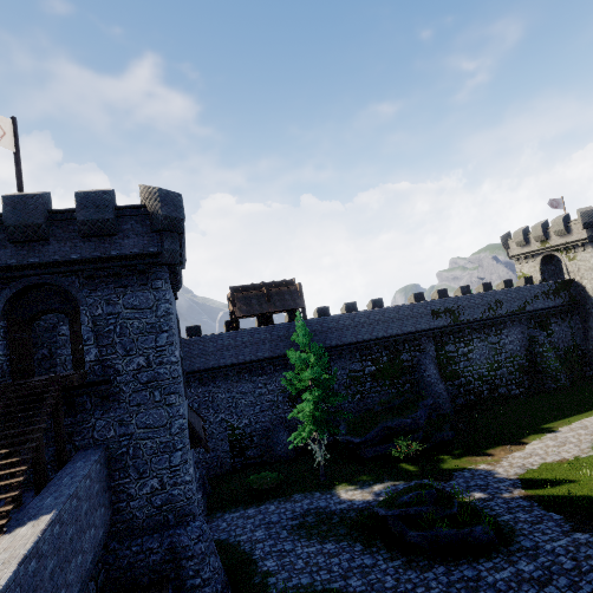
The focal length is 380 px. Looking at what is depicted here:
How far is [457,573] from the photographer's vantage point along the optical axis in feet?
47.9

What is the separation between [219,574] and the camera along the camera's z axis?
50.3 ft

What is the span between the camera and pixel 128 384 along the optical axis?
15684mm

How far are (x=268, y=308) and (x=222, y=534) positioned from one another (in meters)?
16.3

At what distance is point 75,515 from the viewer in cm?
1068

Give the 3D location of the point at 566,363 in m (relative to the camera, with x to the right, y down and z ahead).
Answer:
(28.01, 6.89, 40.07)

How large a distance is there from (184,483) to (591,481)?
784 inches

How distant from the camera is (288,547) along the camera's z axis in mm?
18120

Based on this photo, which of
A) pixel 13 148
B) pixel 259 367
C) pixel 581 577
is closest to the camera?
pixel 581 577

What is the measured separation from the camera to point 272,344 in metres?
31.3

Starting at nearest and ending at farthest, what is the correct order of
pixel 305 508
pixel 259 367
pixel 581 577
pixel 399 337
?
1. pixel 581 577
2. pixel 305 508
3. pixel 259 367
4. pixel 399 337

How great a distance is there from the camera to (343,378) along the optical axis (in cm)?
3330

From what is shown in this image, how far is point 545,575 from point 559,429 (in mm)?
16786

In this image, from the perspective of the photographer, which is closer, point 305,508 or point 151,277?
point 151,277

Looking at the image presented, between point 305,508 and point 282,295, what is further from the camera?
point 282,295

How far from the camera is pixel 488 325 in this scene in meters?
37.7

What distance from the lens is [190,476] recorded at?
1622 cm

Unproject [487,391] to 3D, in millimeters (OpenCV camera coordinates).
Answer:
(18399, 9146, 37250)

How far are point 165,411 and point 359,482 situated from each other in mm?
13585

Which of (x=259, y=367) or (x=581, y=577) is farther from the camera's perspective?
(x=259, y=367)

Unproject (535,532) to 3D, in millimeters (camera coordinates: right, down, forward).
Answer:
(9741, 9591, 15995)

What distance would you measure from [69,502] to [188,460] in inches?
245

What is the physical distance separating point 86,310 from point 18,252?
3.35m
